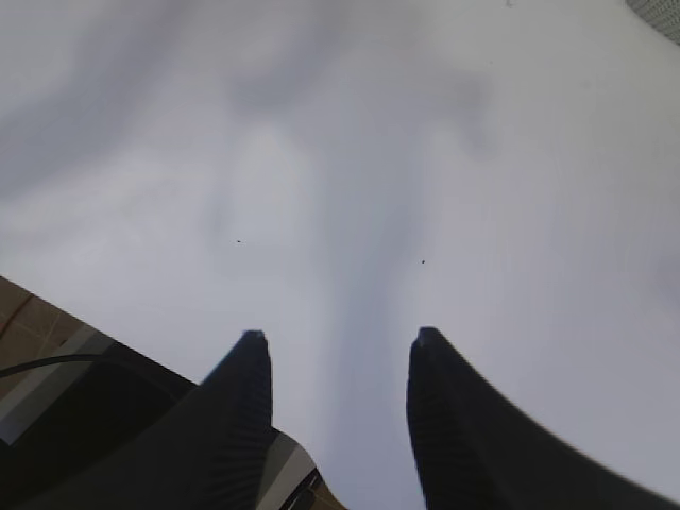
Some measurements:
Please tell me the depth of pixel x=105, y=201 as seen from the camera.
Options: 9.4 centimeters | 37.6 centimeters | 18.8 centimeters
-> 37.6 centimeters
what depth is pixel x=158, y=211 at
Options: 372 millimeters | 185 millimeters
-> 372 millimeters
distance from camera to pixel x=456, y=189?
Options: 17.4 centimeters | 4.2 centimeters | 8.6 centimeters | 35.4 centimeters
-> 35.4 centimeters
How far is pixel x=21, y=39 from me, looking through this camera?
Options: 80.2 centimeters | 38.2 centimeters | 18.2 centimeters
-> 38.2 centimeters
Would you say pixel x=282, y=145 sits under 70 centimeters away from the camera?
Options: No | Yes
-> Yes
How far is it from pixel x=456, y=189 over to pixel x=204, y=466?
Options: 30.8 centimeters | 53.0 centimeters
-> 30.8 centimeters
